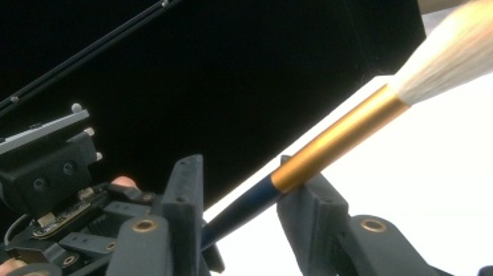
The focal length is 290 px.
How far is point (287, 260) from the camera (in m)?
0.30
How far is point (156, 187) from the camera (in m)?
1.03
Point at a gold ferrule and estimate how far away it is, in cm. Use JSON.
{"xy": [382, 106], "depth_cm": 6.2}
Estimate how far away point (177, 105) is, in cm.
97.6
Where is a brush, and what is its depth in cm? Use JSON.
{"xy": [452, 59], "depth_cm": 5.0}
